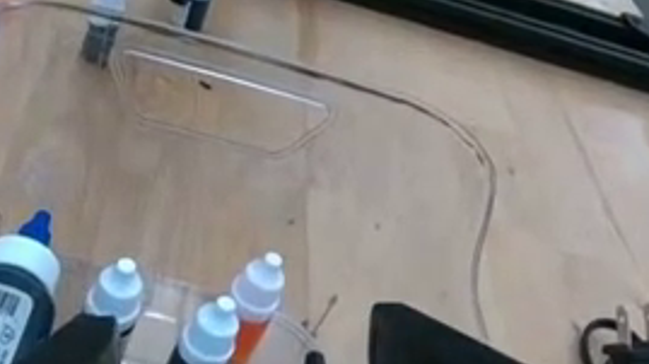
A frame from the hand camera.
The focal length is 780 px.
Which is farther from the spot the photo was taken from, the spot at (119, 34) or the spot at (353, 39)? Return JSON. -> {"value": "spot at (353, 39)"}
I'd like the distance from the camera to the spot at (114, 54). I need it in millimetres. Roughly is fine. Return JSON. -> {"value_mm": 401}
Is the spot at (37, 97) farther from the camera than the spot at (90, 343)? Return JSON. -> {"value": true}
